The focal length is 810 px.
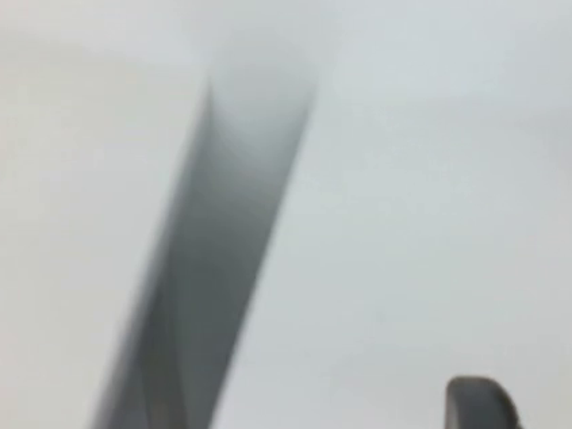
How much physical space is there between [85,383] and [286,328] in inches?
4.84

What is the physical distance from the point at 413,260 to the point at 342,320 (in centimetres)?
7.4

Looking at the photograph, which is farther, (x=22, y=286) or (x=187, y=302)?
(x=187, y=302)

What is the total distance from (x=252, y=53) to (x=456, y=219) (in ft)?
0.750

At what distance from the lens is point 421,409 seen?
465 mm

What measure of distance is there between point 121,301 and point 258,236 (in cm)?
34.2

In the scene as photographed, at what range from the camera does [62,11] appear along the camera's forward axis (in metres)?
0.690

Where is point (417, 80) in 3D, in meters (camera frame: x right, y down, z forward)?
(0.109, -0.111, 0.677)

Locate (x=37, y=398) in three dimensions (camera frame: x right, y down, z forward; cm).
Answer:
(-13.7, 10.2, 45.4)

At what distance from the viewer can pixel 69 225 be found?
1.833 ft

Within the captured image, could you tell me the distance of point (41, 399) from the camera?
45.3 centimetres

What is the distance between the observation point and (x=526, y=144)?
2.148 ft

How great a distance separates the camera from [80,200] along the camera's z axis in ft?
1.895

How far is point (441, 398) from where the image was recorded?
0.472m

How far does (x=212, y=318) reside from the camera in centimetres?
96.2

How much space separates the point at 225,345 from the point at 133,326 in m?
0.494

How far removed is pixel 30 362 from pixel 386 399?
20.5 cm

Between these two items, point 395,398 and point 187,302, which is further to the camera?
point 187,302

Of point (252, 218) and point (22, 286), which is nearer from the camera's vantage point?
point (22, 286)

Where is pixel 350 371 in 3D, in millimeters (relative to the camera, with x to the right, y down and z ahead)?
(39, 93, 483)

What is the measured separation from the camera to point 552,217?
0.591m
